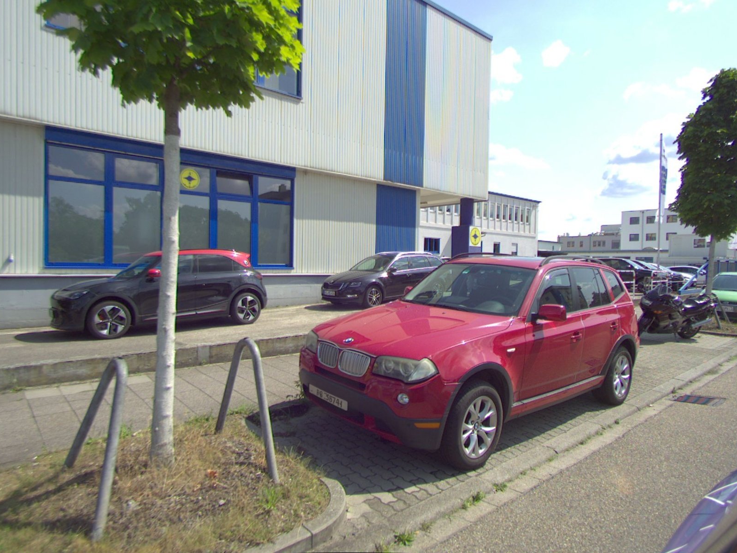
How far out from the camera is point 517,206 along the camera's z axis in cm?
4628

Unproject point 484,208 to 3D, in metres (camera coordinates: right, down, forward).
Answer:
(10.69, -5.99, 42.47)

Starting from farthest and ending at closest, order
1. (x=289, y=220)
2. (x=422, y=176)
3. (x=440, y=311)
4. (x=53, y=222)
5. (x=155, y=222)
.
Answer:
(x=422, y=176) → (x=289, y=220) → (x=155, y=222) → (x=53, y=222) → (x=440, y=311)

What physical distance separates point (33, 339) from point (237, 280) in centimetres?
376

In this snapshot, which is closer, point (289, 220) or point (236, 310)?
point (236, 310)

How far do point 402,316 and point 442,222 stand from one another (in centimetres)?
3546

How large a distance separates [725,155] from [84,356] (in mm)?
14525

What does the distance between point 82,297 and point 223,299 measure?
2.61 meters

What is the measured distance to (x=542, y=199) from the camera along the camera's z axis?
48.9 meters

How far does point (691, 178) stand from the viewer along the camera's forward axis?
1189 cm

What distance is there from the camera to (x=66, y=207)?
9711 millimetres

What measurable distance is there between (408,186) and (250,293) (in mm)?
8546

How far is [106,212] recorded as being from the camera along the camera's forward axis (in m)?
10.2

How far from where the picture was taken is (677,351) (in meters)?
8.75

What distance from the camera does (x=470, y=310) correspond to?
4.14 m

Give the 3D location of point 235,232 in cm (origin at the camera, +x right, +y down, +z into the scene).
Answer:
(-364, -116, 1235)

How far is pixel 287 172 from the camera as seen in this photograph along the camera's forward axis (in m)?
13.2

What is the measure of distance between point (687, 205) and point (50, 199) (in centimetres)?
1507

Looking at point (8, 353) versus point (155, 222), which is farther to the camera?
point (155, 222)

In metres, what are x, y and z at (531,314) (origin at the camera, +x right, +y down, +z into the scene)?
(1.48, 0.33, 4.23)

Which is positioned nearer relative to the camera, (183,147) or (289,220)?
(183,147)

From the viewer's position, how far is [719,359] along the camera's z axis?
26.8 ft

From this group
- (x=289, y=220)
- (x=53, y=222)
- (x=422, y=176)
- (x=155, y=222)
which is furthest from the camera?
(x=422, y=176)
